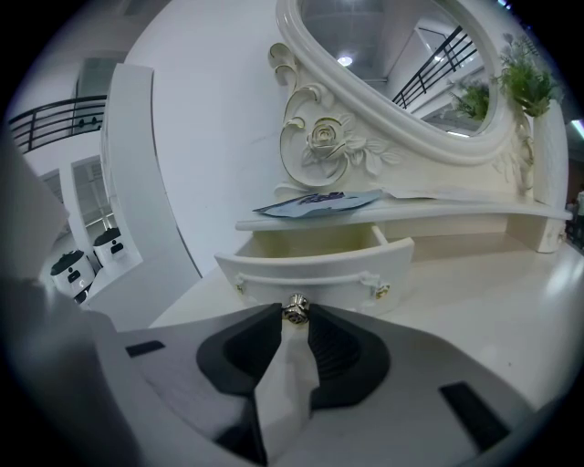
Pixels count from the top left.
<question>Need the farther of the spot at pixel (x=272, y=215) and the spot at pixel (x=356, y=137) from the camera.
[A] the spot at pixel (x=272, y=215)
[B] the spot at pixel (x=356, y=137)</question>
<answer>B</answer>
<question>I want to know how far the spot at pixel (x=266, y=286) is from the camera.
[A] 44.1 centimeters
[B] 11.6 centimeters
[C] 5.9 centimeters
[D] 22.6 centimeters</question>
<answer>B</answer>
<question>I'm trying to figure out if the spot at pixel (x=413, y=314) or the spot at pixel (x=409, y=163) is closer to the camera. Which?
[A] the spot at pixel (x=413, y=314)
[B] the spot at pixel (x=409, y=163)</question>
<answer>A</answer>
<question>Report the depth value at the spot at pixel (x=316, y=268).
[A] 20.3 centimeters
[B] 40.2 centimeters
[C] 10.3 centimeters</question>
<answer>C</answer>
<question>Where along the depth axis is the spot at pixel (x=384, y=252), counting from the camera?
[A] 2.1 centimeters
[B] 4.4 centimeters
[C] 9.5 centimeters</question>
<answer>C</answer>
